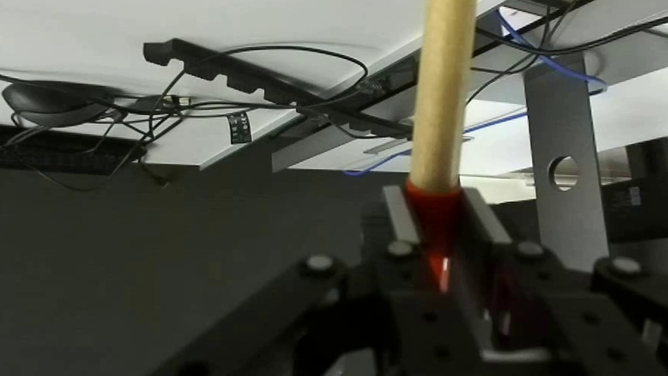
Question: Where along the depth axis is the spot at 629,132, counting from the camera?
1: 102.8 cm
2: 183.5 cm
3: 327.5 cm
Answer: 1

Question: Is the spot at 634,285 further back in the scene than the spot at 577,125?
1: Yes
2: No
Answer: 2

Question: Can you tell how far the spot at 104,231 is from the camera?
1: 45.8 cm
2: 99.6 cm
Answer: 2

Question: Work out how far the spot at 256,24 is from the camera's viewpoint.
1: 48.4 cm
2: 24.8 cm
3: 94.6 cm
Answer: 1

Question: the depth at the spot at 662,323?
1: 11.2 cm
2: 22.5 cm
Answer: 1

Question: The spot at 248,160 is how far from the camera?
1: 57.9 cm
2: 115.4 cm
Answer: 2

